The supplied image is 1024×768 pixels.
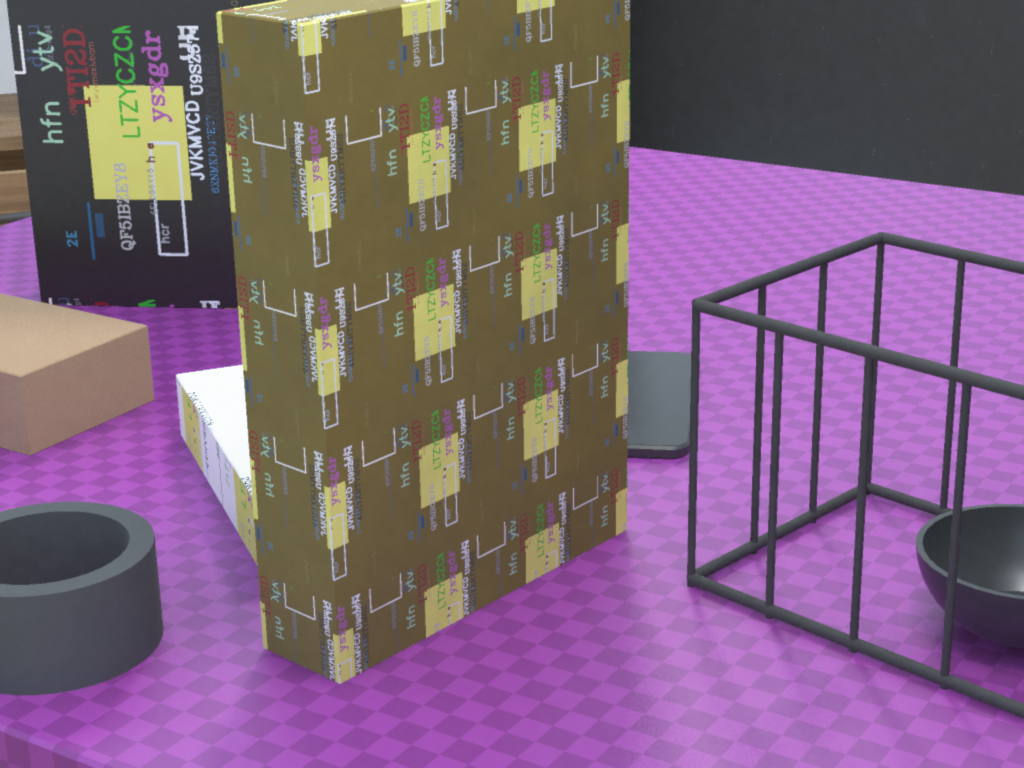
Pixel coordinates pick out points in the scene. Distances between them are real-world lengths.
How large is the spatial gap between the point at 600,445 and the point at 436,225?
17.7 centimetres

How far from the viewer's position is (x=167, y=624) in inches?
33.29

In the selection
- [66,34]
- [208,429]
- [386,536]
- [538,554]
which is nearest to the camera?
[386,536]

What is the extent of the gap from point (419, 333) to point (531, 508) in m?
0.13

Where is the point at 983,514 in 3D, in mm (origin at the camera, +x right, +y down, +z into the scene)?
(224, 62, 861)

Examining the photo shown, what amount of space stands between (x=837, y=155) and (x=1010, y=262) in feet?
6.30

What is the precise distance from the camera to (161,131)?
1.25 m

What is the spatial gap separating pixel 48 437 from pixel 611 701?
0.43 meters

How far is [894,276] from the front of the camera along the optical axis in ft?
4.37

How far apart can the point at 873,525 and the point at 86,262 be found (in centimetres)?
62.4

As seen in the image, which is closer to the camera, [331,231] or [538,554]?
[331,231]

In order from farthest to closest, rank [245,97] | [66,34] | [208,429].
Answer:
[66,34]
[208,429]
[245,97]

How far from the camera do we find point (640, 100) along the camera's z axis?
9.527 ft

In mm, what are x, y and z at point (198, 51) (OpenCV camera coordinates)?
(-212, -225, 1223)

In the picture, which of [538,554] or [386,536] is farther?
[538,554]

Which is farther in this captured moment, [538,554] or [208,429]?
[208,429]

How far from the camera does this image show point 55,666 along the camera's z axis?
2.571ft

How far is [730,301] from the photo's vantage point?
1.28 meters

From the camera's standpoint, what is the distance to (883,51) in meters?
2.66

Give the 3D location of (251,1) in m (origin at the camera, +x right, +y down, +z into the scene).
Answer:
(-0.174, -0.255, 1.206)

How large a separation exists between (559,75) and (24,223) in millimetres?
822

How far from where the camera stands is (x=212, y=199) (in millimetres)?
1259

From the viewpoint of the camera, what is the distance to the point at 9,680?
78.5 cm
